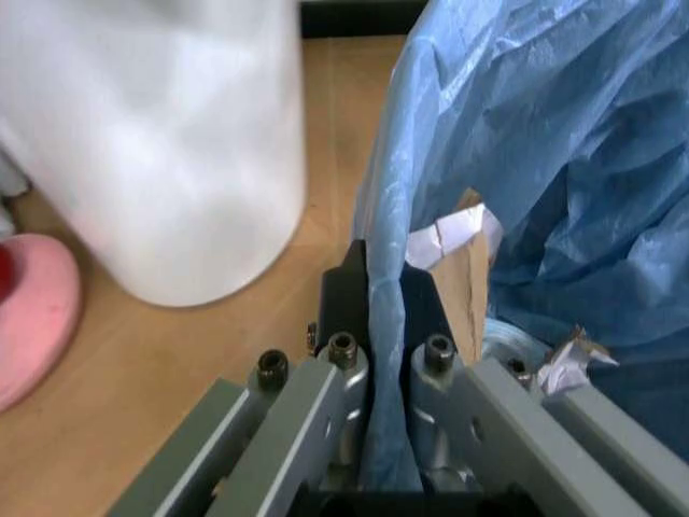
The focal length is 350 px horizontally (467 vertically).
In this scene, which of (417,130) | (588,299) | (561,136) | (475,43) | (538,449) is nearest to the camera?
(538,449)

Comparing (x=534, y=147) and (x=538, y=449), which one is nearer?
(x=538, y=449)

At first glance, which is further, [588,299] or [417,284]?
[588,299]

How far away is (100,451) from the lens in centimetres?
40.7

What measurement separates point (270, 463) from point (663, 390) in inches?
9.98

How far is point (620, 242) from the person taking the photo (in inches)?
7.77

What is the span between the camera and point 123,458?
0.41m

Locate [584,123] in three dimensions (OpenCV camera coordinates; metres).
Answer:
(0.118, -0.050, 0.170)

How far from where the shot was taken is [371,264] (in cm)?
10.5

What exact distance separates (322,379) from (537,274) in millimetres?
216

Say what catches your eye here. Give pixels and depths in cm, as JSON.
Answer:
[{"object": "light-blue bag liner", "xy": [518, 150], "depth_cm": 18.5}]

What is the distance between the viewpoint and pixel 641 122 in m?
0.17

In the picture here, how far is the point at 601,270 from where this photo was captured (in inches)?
8.30

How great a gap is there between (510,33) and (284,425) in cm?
14.9

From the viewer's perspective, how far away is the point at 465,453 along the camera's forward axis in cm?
8.2

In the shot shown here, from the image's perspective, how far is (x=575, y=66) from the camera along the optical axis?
16.1 centimetres

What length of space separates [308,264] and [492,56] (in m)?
0.39

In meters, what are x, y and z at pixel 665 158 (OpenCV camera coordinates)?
(0.159, -0.037, 0.171)
